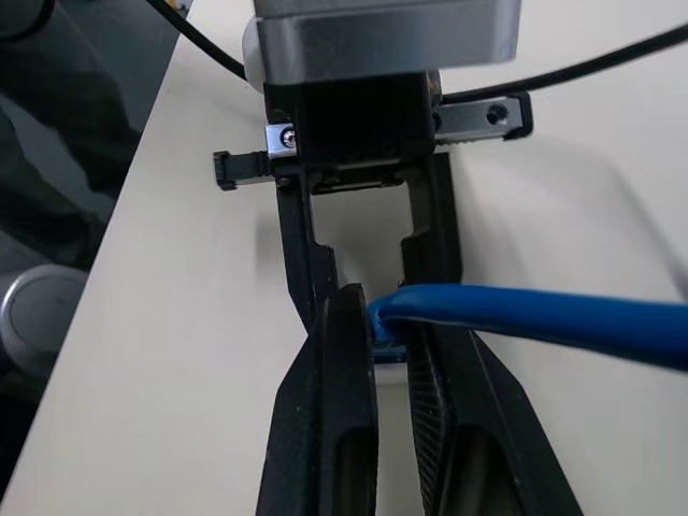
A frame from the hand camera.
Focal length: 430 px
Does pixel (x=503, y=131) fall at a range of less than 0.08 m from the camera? no
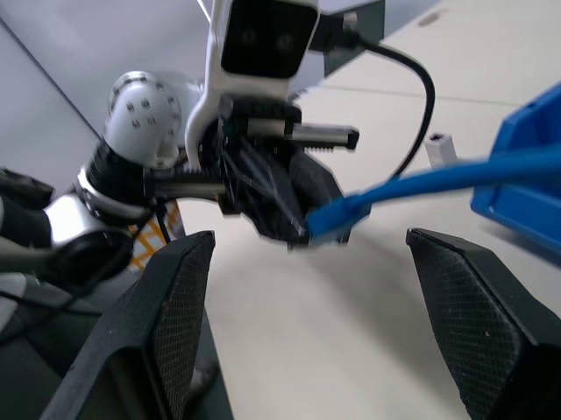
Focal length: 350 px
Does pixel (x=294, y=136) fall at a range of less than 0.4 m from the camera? yes
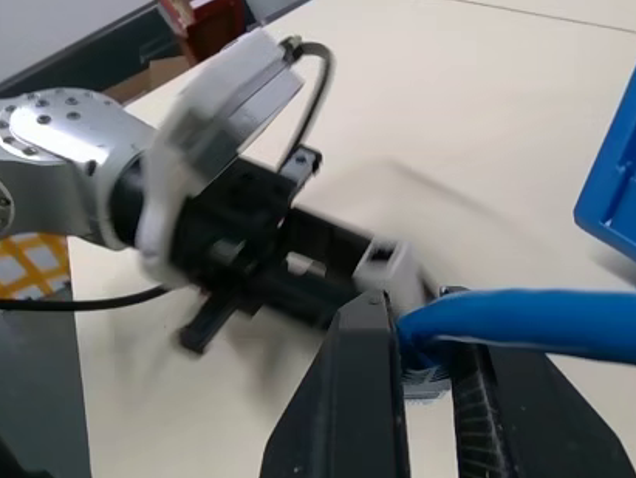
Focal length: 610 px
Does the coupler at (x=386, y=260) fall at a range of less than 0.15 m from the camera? no
